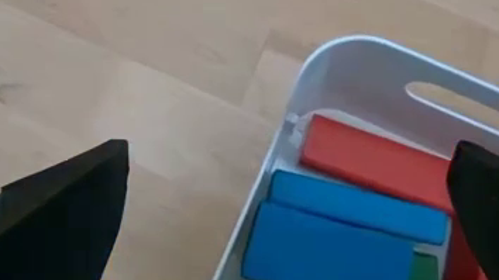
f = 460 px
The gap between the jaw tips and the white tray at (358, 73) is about 7.8cm.
